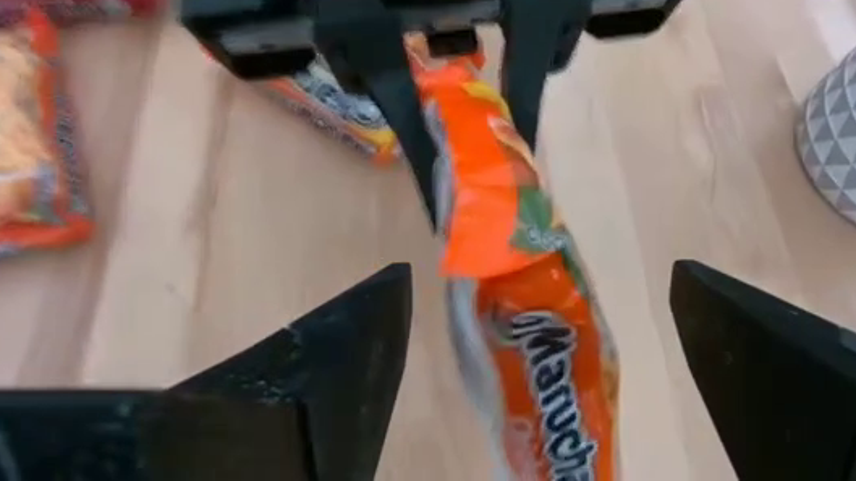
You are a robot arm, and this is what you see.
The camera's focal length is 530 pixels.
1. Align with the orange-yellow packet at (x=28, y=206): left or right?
left
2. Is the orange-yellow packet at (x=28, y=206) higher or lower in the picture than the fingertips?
In the picture, the orange-yellow packet at (x=28, y=206) appears higher than the fingertips.
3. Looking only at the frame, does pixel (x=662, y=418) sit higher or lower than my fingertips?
In the frame, pixel (x=662, y=418) appears lower than the fingertips.
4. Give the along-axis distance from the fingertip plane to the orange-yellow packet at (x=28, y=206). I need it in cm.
12.3 cm from the fingertips.
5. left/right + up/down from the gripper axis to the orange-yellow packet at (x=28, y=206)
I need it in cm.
Move the gripper 22.1 cm left and 3.3 cm down.
